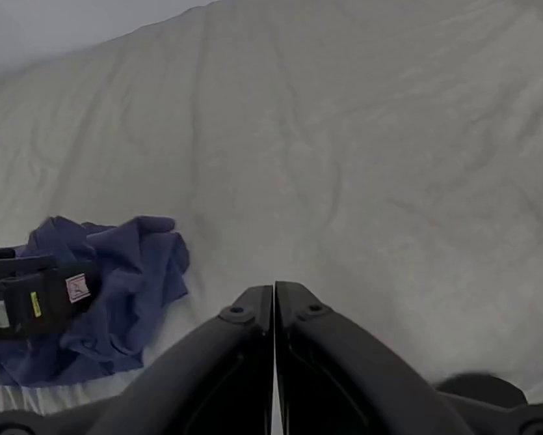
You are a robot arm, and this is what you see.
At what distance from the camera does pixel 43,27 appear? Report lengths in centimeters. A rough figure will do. ~108 cm
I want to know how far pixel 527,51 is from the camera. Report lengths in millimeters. ~401 mm
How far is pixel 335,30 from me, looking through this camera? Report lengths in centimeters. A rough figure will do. ~59 cm
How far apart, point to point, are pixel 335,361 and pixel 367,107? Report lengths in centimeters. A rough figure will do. ~40 cm
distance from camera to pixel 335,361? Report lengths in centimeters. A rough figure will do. ~7 cm
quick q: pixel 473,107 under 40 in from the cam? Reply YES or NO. YES
